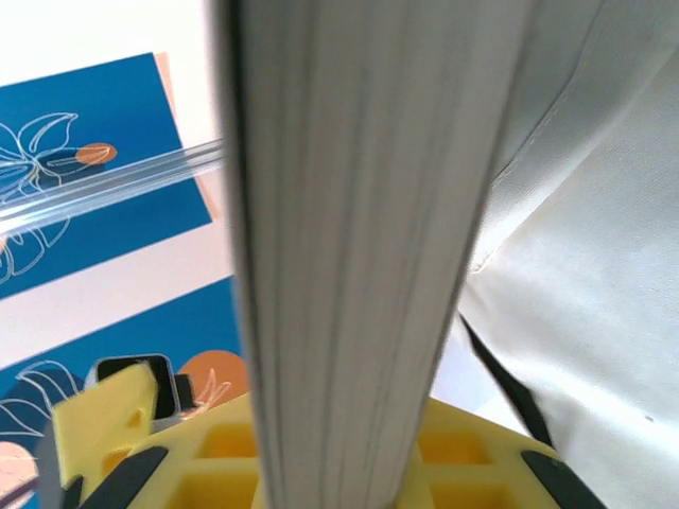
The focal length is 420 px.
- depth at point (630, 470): 6.6 inches.
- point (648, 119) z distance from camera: 4.1 inches.
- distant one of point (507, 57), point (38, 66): Point (38, 66).
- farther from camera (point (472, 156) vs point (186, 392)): Point (186, 392).
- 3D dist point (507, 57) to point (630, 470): 7.7 inches.
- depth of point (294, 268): 1.8 inches.
